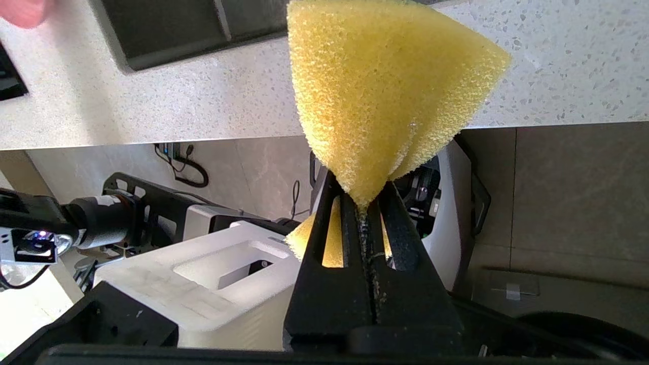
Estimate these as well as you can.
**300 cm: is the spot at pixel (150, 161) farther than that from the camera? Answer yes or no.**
No

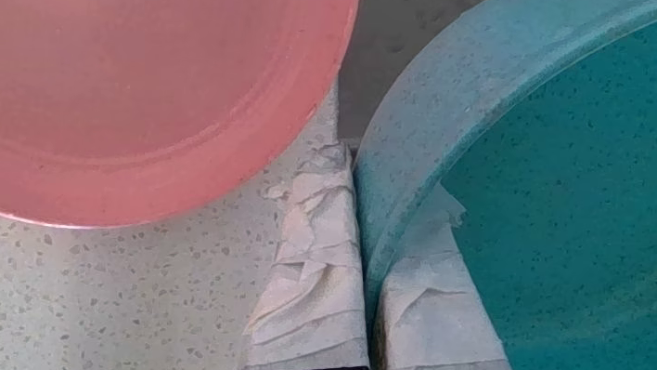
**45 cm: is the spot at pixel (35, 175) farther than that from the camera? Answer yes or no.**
No

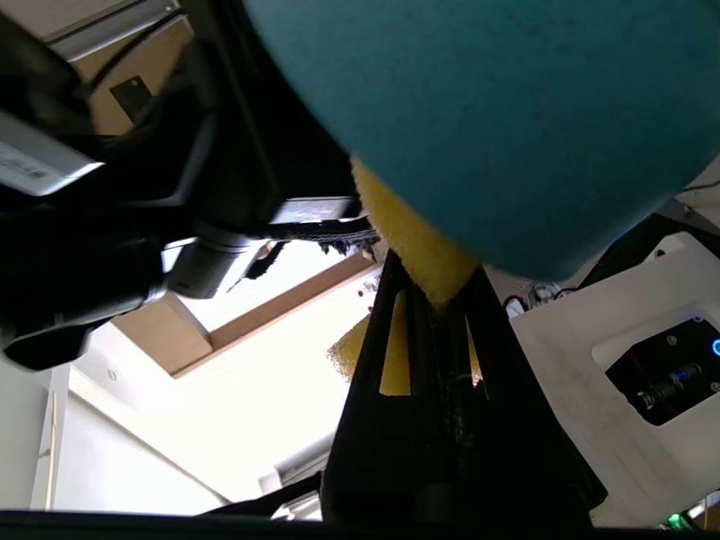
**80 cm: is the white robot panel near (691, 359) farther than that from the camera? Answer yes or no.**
No

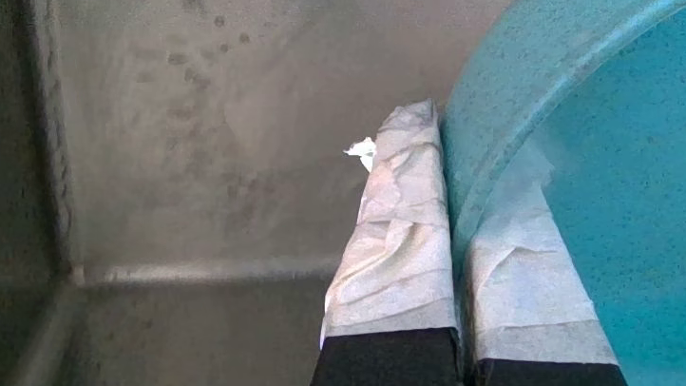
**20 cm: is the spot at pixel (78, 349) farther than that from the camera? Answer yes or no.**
Yes

